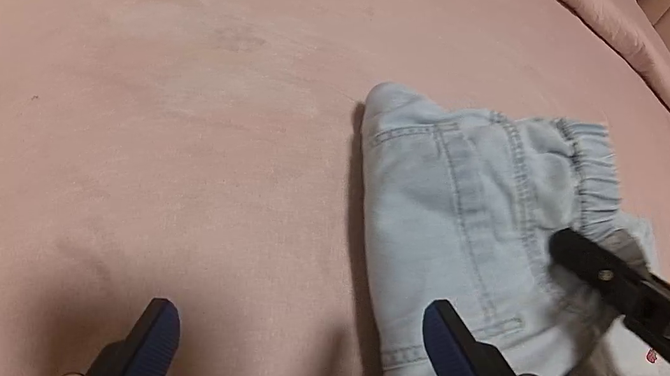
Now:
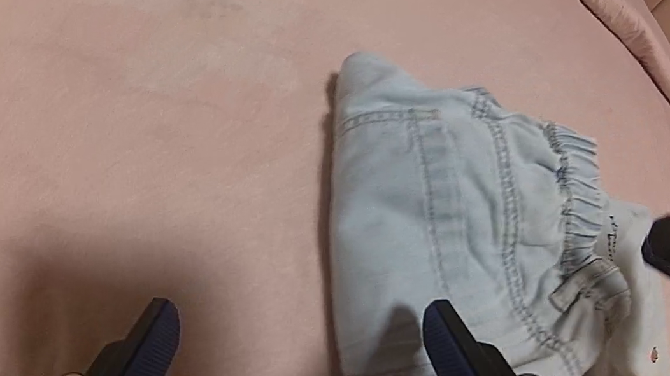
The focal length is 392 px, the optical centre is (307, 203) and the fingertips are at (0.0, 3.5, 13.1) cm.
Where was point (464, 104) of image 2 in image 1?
[481, 118]
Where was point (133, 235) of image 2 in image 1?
[178, 237]
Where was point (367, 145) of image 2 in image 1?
[401, 153]
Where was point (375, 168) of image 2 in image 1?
[410, 172]
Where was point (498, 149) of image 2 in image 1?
[513, 147]
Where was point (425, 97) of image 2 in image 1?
[445, 117]
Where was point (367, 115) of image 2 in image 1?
[399, 130]
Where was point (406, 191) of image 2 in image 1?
[438, 191]
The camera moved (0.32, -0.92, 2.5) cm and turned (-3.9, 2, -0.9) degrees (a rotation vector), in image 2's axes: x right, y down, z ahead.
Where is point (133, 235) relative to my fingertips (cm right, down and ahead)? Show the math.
Same point in image 1: (178, 237)
Lens distortion: too large to triangulate
Estimated depth ≈ 13.9 cm
Right of the camera ≈ -6.7 cm
Down from the camera ≈ 1.2 cm
Offset = (right, down, depth) − fingertips = (-6.7, 1.2, 13.9) − (0.0, 3.5, 13.1) = (-6.7, -2.3, 0.8) cm
Would closing now pinch that exact spot? no
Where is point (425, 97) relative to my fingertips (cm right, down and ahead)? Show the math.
Same point in image 1: (445, 117)
Lens distortion: small
Corrected for the turn = (445, 117) rotated by (3.9, -2, 0.9) degrees = (434, 92)
Shift in x = 434 − 425 = 9 px, too small to triangulate
Estimated depth ≈ 15.9 cm
Right of the camera ≈ 5.1 cm
Down from the camera ≈ -4.6 cm
Offset = (right, down, depth) − fingertips = (5.1, -4.6, 15.9) − (0.0, 3.5, 13.1) = (5.1, -8.1, 2.8) cm
Would closing now pinch that exact spot? no
